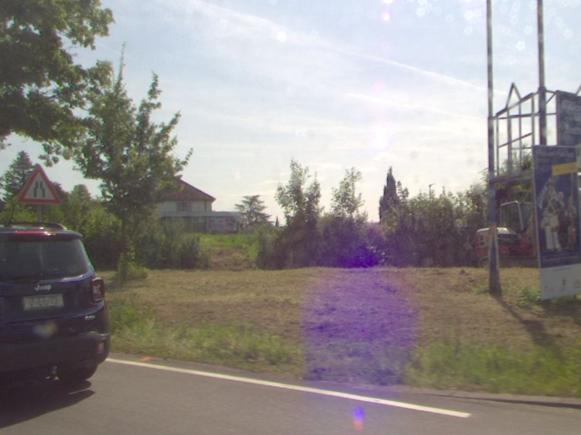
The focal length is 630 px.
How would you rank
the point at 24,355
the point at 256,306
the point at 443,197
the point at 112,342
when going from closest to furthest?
the point at 24,355 → the point at 112,342 → the point at 256,306 → the point at 443,197

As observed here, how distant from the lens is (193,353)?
812 cm

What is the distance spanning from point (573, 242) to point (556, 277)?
0.91 m

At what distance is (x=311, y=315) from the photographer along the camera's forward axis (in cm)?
1150

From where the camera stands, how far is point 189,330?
9.62 meters

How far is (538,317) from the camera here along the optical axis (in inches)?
412

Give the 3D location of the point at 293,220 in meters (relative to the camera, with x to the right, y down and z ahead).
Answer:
(0.23, 0.13, 29.97)

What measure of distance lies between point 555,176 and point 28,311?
10493mm

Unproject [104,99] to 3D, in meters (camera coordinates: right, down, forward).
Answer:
(-5.25, -3.25, 18.98)

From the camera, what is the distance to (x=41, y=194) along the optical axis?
42.2ft

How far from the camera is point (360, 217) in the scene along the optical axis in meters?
28.7

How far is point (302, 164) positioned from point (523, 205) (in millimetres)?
11400

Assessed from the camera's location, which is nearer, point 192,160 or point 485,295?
point 485,295

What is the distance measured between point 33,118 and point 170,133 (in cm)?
546

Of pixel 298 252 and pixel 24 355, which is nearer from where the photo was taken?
pixel 24 355

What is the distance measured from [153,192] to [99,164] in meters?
1.79

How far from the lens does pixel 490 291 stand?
1535 centimetres

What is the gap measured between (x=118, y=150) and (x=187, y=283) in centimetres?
420

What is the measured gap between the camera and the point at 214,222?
66046 millimetres

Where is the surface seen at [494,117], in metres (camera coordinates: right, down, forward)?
(5.17, -2.44, 15.66)

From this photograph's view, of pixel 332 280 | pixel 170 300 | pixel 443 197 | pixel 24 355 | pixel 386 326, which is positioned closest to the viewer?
pixel 24 355

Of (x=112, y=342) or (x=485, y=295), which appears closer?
(x=112, y=342)

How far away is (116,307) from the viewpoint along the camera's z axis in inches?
238
